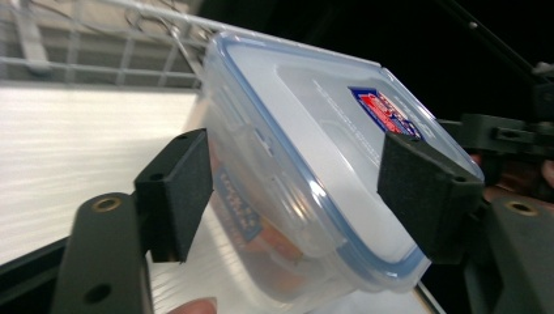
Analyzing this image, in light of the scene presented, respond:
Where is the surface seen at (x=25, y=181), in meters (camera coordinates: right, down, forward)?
(-0.251, 0.024, 0.281)

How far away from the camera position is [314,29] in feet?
4.95

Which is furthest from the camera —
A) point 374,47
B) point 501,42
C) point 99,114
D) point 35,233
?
point 374,47

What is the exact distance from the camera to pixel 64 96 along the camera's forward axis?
36.6 centimetres

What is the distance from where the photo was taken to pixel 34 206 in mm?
271

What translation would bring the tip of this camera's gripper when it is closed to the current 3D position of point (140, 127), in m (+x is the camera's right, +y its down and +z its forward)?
(-0.199, -0.038, 0.294)

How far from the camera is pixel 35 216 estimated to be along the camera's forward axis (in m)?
0.27

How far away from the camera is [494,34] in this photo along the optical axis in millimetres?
963

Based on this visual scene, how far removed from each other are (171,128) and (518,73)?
111.3cm

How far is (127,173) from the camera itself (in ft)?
1.13

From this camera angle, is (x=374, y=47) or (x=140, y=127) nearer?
(x=140, y=127)

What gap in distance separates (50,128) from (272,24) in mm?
1541

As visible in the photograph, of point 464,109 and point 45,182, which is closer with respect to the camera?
point 45,182

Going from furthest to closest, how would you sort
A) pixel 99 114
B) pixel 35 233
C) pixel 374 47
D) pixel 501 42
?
pixel 374 47
pixel 501 42
pixel 99 114
pixel 35 233

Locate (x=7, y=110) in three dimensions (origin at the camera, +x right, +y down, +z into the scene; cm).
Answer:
(-30.2, -5.2, 31.5)

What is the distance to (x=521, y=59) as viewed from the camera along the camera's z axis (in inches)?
36.10

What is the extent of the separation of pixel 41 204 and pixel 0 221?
0.03 metres

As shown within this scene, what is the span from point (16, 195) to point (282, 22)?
1594mm

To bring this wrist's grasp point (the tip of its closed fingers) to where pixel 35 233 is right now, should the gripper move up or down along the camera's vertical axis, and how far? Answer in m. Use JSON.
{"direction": "down", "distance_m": 0.074}

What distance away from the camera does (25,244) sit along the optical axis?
0.815 feet

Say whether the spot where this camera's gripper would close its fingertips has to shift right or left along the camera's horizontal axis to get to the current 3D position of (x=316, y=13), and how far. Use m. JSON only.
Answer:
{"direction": "right", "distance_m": 0.203}

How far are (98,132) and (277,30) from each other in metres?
1.49

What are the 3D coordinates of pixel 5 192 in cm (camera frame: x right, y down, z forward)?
(-25.6, 3.4, 26.6)

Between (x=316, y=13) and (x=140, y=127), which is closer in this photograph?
(x=140, y=127)

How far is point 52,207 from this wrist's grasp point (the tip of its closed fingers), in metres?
0.29

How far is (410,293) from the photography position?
0.51 m

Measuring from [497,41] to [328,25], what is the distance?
0.75m
